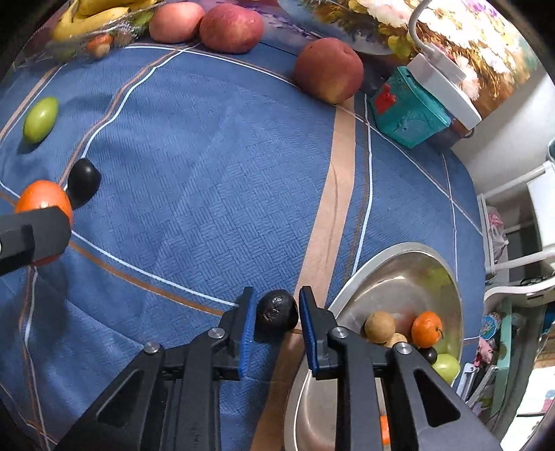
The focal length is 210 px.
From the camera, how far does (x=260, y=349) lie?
0.123 m

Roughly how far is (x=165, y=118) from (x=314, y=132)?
0.129 meters

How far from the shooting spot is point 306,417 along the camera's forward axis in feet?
0.388

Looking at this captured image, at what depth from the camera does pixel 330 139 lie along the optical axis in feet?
0.578

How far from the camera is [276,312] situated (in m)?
0.117

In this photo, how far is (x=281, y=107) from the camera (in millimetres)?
170

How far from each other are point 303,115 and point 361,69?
0.295 ft

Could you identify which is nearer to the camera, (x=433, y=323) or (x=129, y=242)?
(x=129, y=242)

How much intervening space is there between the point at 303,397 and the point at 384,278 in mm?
112

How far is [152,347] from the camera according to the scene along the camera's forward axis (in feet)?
0.212

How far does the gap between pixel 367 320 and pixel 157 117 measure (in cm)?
23.4

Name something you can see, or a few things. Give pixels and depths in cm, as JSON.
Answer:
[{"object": "bowl", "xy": [398, 257], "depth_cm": 14.0}, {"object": "dark plum", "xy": [278, 309], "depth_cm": 11.8}]

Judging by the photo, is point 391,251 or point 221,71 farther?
point 221,71

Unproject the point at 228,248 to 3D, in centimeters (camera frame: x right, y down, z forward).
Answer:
(-3.0, 0.6, 13.0)

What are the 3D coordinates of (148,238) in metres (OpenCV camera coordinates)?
(-0.080, 0.000, 0.115)

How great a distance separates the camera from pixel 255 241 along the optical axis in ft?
0.449

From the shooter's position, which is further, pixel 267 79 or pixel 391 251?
pixel 267 79

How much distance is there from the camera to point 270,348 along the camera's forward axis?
12.5 cm
